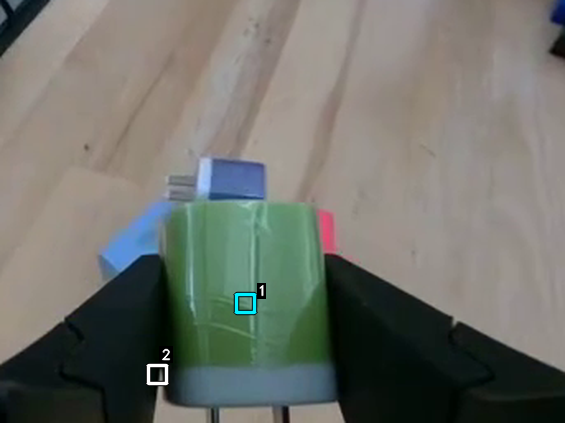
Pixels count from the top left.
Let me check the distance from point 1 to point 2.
0.019 m
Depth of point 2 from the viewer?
0.088 m
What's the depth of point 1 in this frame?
0.092 m
